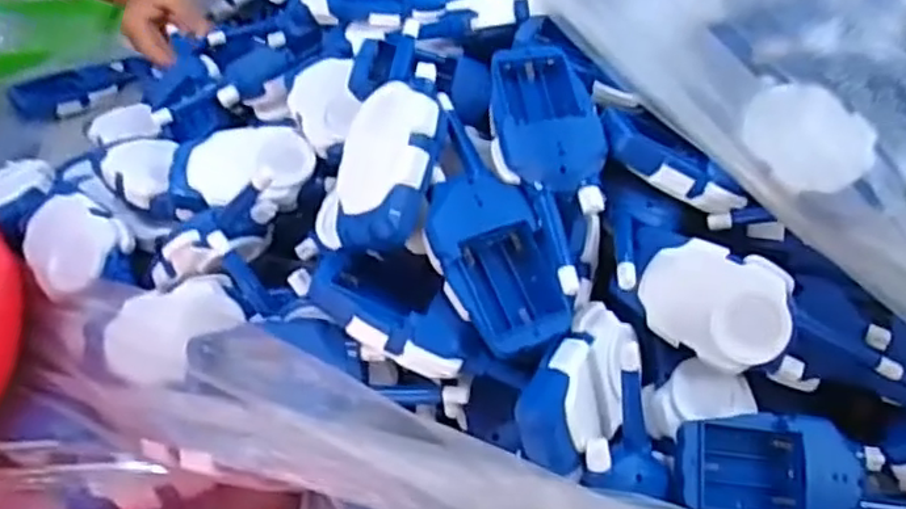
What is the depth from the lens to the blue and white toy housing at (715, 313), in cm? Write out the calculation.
Opposite edges: (636, 289), (793, 289)
Physical span across the view ≈ 9.3 cm
Apparent span = 793 - 636 = 157 px
Focal length ≈ 780 px
Distance from the camera = focal length * physical span / apparent span = 780 * 9.3 / 157 = 46.2 cm
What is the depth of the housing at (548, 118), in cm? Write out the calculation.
Opposite edges: (550, 44), (551, 192)
Physical span across the view ≈ 9.3 cm
Apparent span = sqrt((551 - 550)^2 + (192 - 44)^2) = 148 px
Distance from the camera = focal length * physical span / apparent span = 780 * 9.3 / 148 = 49.0 cm
